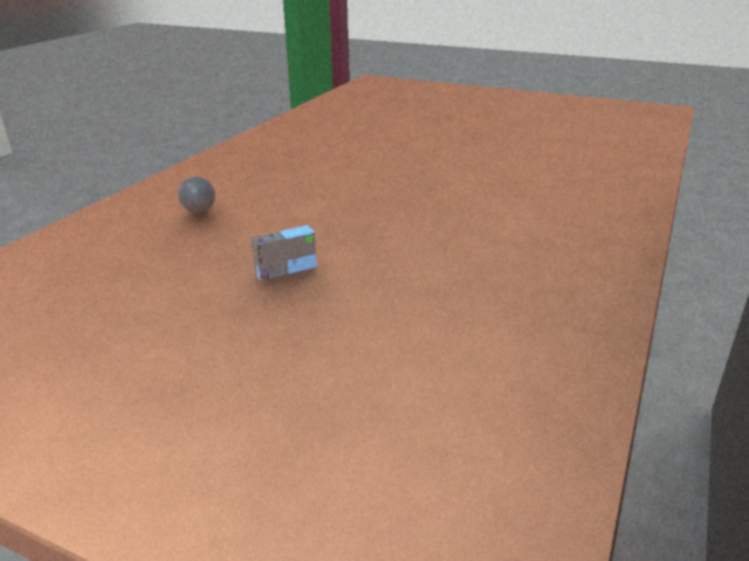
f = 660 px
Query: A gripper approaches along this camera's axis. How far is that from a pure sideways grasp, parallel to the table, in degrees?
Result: approx. 30°
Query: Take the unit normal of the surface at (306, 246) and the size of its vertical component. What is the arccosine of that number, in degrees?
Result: approx. 90°
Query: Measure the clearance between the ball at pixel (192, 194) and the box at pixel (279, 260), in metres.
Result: approx. 0.154 meters
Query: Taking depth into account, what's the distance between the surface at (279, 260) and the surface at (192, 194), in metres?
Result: approx. 0.179 meters
